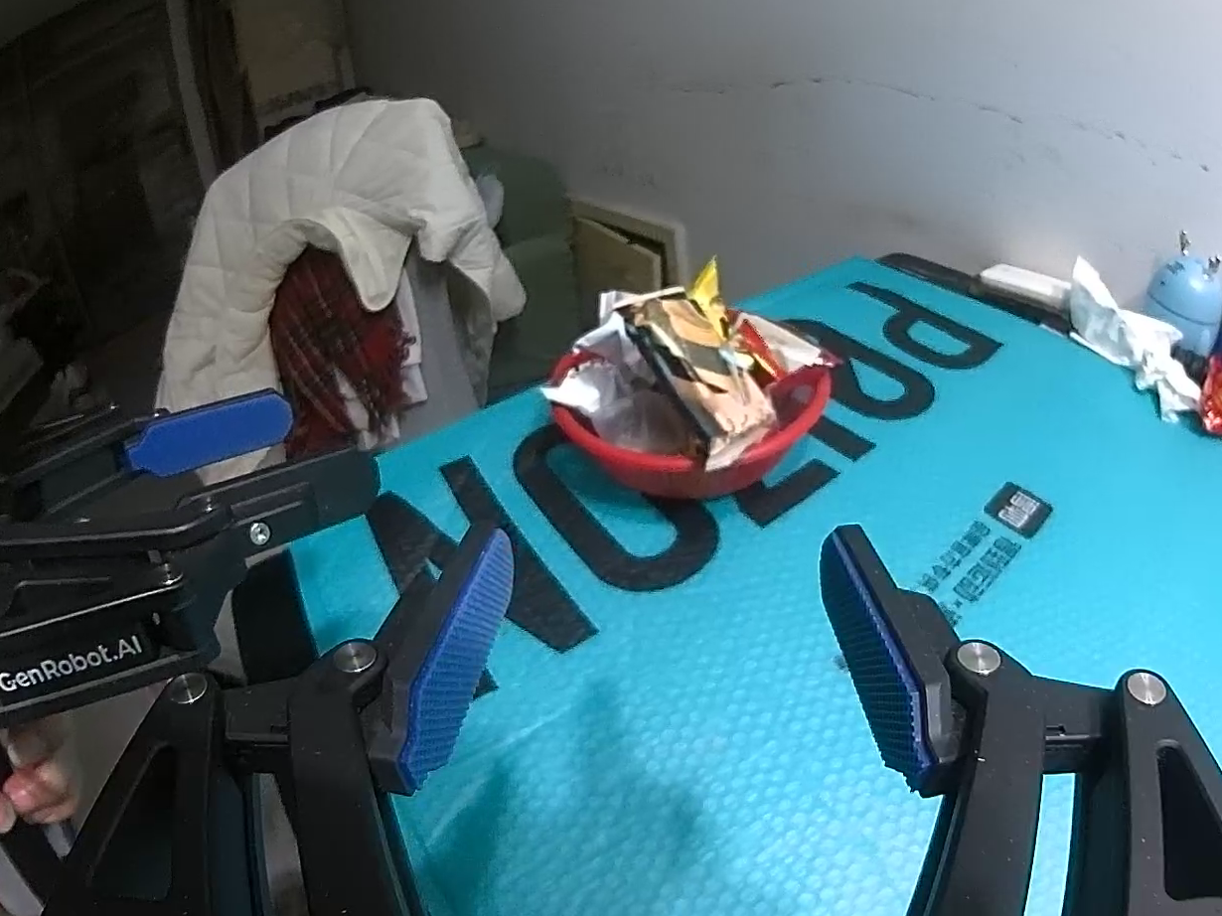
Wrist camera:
(1) Using depth, how far is the brown seaweed-roll snack packet near (677, 338) from the white quilted jacket near (357, 181) (cm)? Round it. Return JSON.
Solution: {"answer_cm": 63}
(2) Along whichever side is longest, how long is the brown seaweed-roll snack packet near (677, 338) (cm)? Round it. Return JSON.
Solution: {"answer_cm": 9}
(3) Between the white quilted jacket near (357, 181) and the red basket near (804, 391), which is further from where the shot was taken? Return JSON.
Solution: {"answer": "white quilted jacket"}
(4) Along the viewing direction, how far away is the brown seaweed-roll snack packet near (677, 338) (cm)? Round it. Return JSON.
Solution: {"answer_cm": 31}
